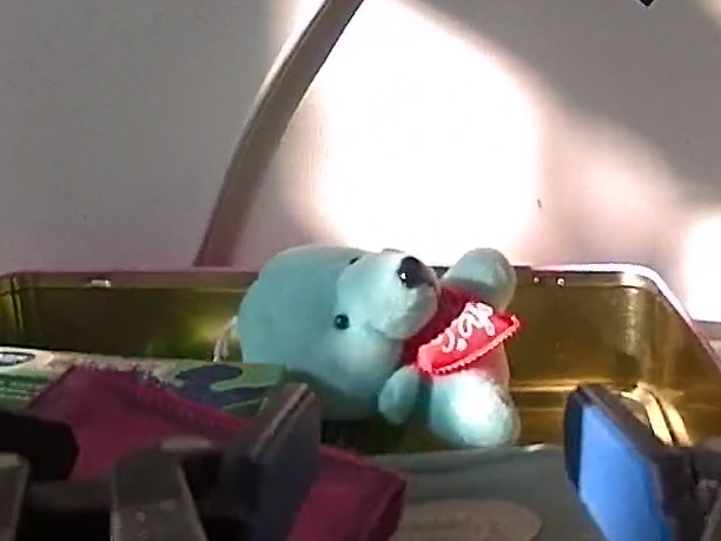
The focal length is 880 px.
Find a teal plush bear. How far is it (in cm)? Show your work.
Pixel: (395, 340)
Edges: (238, 342), (501, 348)
Size in pixels = sqrt((501 - 238)^2 + (348 - 342)^2) = 263 px
Real size ≈ 10.0 cm
Depth = focal length * real size / size in pixels = 880 * 10.0 / 263 = 33.5 cm
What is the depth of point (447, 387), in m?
0.314
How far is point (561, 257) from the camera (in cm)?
43.3
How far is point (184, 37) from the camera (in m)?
0.382
